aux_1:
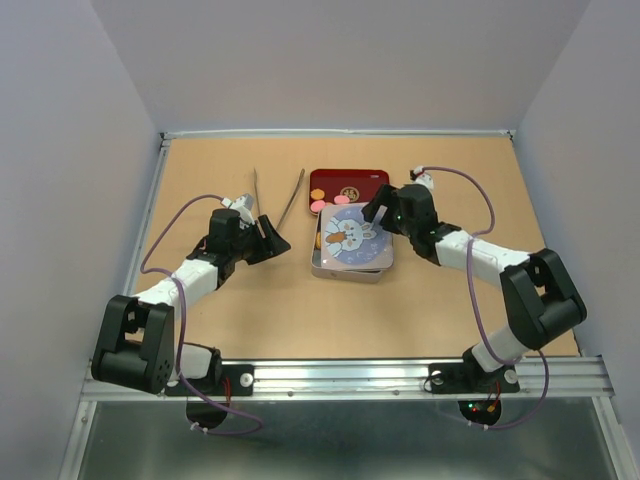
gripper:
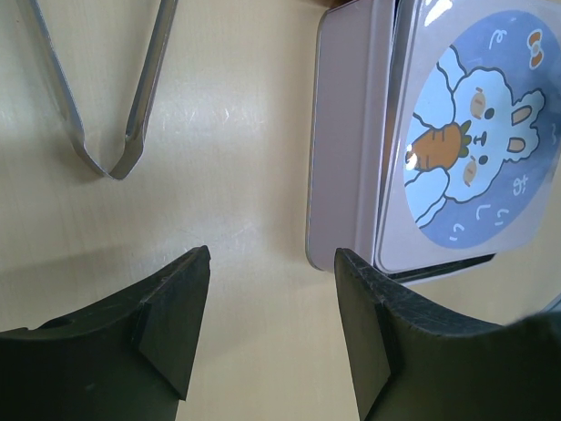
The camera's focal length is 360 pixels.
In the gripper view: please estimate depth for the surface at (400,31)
Roughly 0.194 metres
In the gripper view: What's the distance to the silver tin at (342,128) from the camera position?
Roughly 0.216 metres
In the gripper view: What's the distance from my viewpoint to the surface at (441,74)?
Roughly 0.209 metres
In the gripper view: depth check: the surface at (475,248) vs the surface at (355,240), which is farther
The surface at (475,248)
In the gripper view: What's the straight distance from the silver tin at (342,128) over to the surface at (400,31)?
Roughly 0.060 metres
